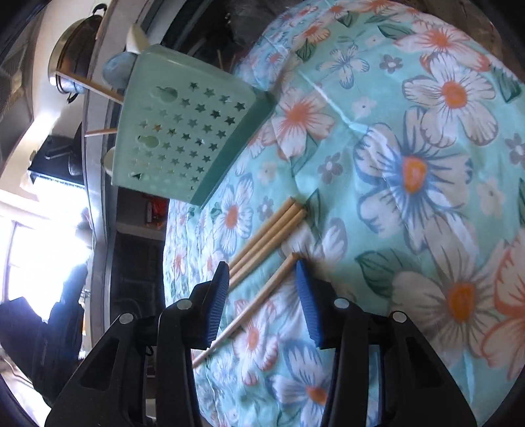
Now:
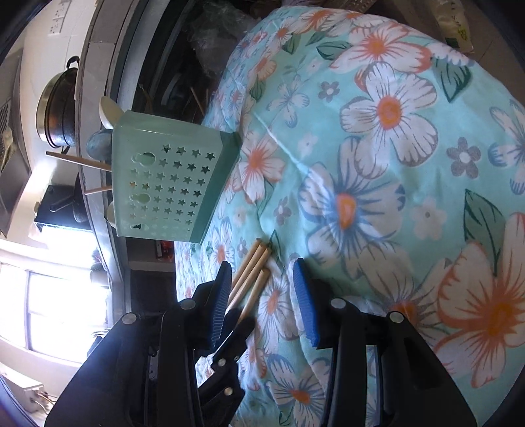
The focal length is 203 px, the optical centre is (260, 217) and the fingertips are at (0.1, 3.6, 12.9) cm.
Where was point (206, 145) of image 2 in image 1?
[238, 93]
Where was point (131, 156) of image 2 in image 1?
[151, 88]
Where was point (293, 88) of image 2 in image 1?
[349, 55]
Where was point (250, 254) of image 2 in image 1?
[278, 215]
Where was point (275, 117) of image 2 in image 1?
[325, 77]
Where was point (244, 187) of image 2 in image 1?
[279, 141]
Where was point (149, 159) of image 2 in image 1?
[170, 96]
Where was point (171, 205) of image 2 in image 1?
[180, 155]
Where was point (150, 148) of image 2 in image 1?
[175, 83]
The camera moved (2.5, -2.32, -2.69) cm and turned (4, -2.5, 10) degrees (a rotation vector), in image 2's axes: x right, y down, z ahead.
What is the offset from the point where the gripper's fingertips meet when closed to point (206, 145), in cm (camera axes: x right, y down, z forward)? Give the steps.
Same point in image 1: (238, 93)
Lens distortion: too large to triangulate
Depth by eye ≈ 19.5 cm
Right of the camera ≈ -5.6 cm
Down from the camera ≈ -7.5 cm
From the fingertips = (right, down, depth) - fingertips = (-5.6, -7.5, 19.5) - (0.1, 3.6, 12.9) = (-5.7, -11.1, 6.6) cm
If I closed now, would that point be between the fingertips? no
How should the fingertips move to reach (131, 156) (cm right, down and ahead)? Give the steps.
Same point in image 1: (151, 88)
Lens distortion: too large to triangulate
Depth by eye ≈ 17.1 cm
Right of the camera ≈ -13.2 cm
Down from the camera ≈ -6.3 cm
From the fingertips = (right, down, depth) - fingertips = (-13.2, -6.3, 17.1) - (0.1, 3.6, 12.9) = (-13.3, -9.9, 4.2) cm
If I closed now, would that point be between the fingertips? no
